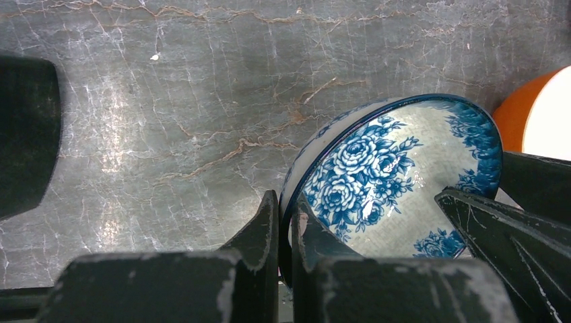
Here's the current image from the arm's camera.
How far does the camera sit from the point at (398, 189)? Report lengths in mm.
181 mm
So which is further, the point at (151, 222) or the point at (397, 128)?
the point at (151, 222)
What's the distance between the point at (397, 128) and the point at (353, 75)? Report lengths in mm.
95 mm
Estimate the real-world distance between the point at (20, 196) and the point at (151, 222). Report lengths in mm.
73 mm
